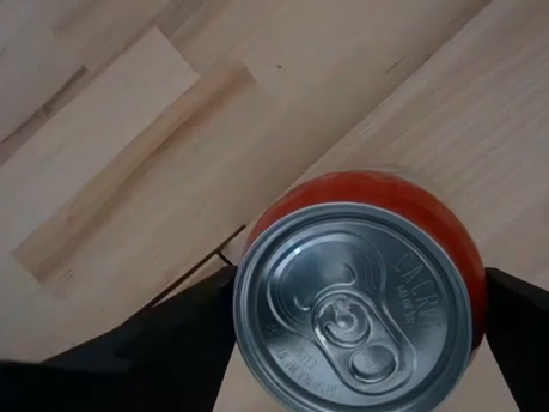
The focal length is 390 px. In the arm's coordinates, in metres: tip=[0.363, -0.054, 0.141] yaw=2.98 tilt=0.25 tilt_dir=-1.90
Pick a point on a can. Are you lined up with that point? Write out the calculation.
Can: pixel (360, 286)
Spot straight below the gripper: (362, 286)
Gap right in the image ~ -0.003 m
Gap up in the image ~ 0.007 m
Image right, in the arm's axes = (cos(yaw), sin(yaw)) = (cos(2.98), sin(2.98)) = (-0.987, 0.161)
Image up, in the arm's axes = (-sin(yaw), cos(yaw)) = (-0.161, -0.987)
Move = gap right * image right + gap up * image up = -0.003 * (-0.987, 0.161) + 0.007 * (-0.161, -0.987) = (0.002, -0.007) m
Target = tip + move = (0.363, -0.054) + (0.002, -0.007) = (0.365, -0.061) m
Length of the move = sqrt(0.002**2 + (-0.007)**2) = 0.007 m
Lined up (within 0.02 m)? 0.007 < 0.02, so yes
